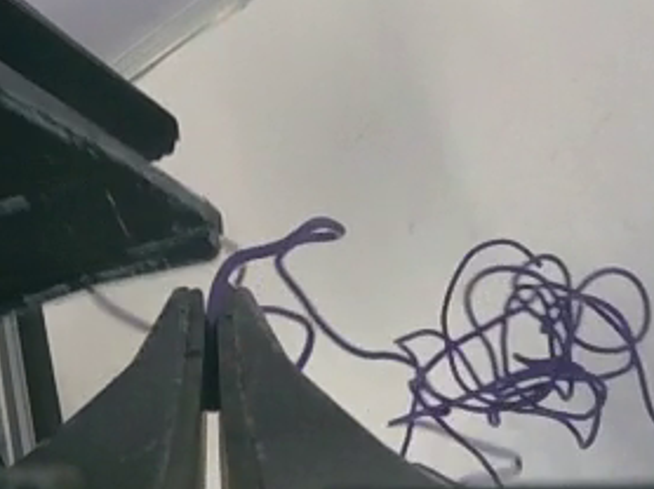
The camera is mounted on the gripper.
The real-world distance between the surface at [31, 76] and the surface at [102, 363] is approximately 28.7 centimetres.
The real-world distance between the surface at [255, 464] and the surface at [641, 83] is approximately 34.6 centimetres.
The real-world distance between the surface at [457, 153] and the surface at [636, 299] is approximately 10.1 centimetres.
